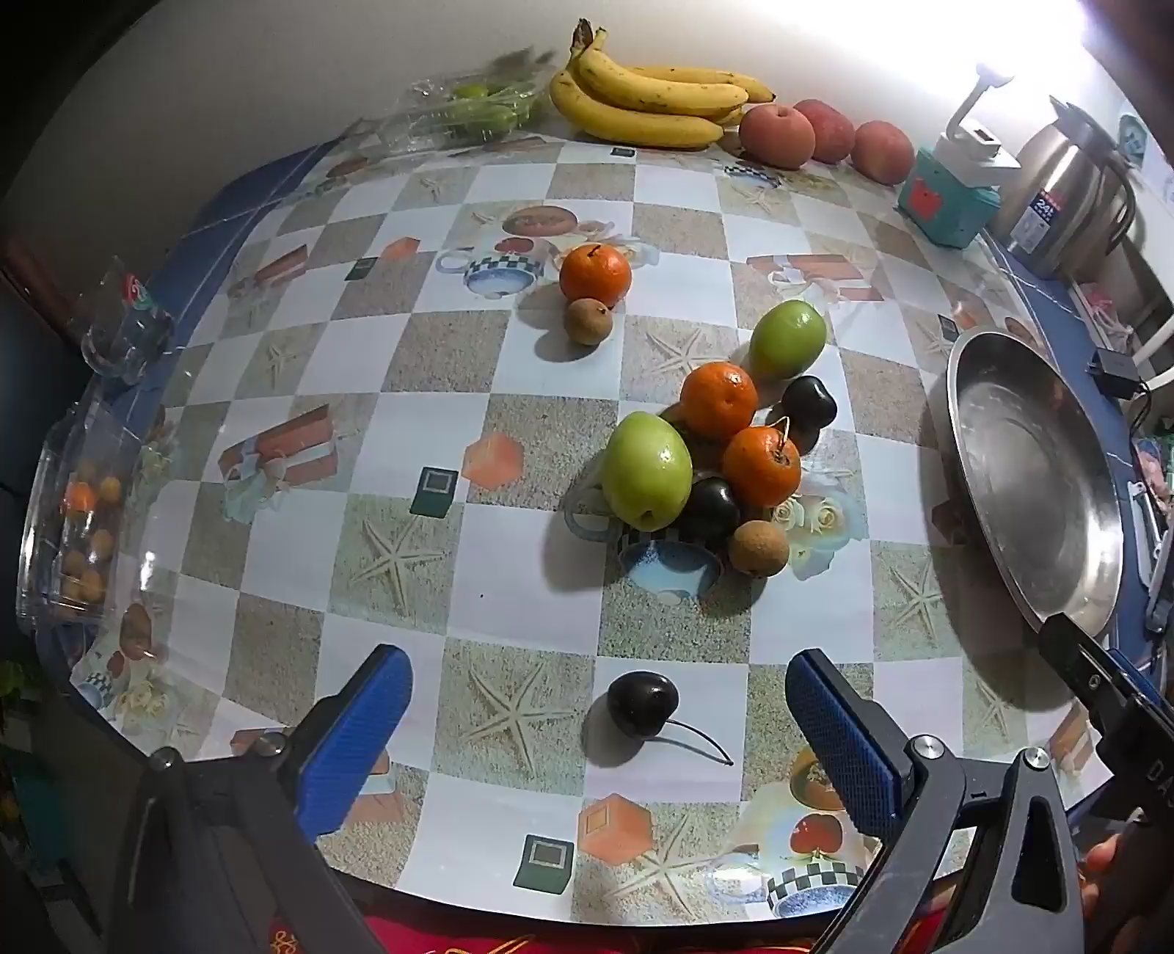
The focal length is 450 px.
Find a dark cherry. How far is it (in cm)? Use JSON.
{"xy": [641, 705], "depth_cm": 16.1}
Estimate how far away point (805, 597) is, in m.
0.191
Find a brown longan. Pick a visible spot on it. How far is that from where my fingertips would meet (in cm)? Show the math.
Where the fingertips would meet: pixel (593, 634), depth ≈ 13.1 cm
Brown longan: pixel (759, 549), depth ≈ 17.8 cm
Ahead = object depth − fingertip depth = 17.8 − 13.1 = 4.7 cm
Right of the fingertips ≈ 6.8 cm
Down from the fingertips ≈ -2.1 cm
Straight-line distance = √(ahead² + right² + down²) = √(4.7² + 6.8² + (-2.1)²) = 8.5 cm
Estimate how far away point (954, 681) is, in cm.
17.2
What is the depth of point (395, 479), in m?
0.210
